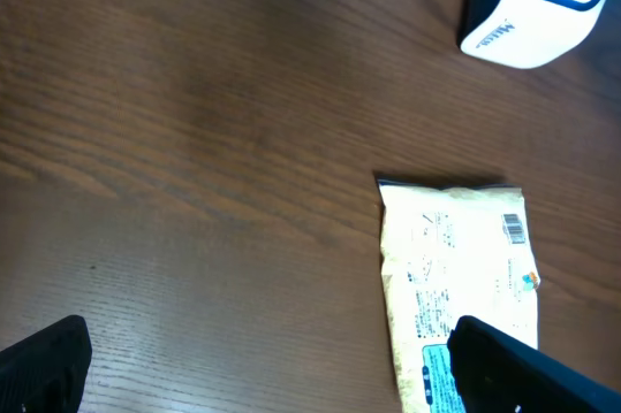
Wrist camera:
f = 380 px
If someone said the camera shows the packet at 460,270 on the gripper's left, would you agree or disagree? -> disagree
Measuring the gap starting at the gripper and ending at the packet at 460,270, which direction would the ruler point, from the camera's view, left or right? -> right
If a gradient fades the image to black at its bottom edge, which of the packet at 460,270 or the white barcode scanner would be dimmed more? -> the packet
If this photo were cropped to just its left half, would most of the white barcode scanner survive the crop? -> no
